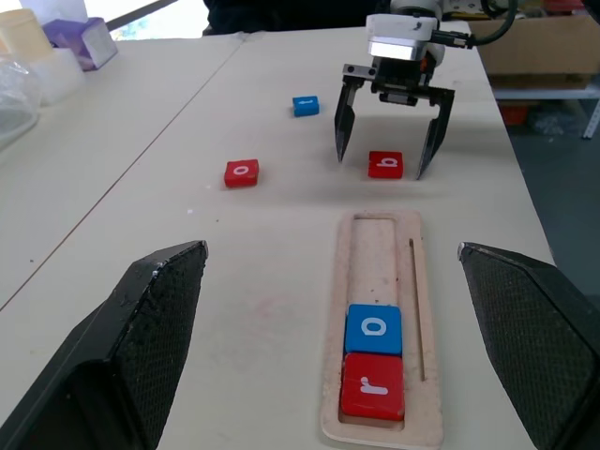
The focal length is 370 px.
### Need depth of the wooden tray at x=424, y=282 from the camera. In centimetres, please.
23.0 centimetres

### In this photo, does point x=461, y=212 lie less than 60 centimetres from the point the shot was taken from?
yes

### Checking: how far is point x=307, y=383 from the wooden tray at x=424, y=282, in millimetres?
96 millimetres

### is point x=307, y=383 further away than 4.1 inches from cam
yes

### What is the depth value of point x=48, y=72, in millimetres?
500 millimetres

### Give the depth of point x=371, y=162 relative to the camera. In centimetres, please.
32.6 centimetres

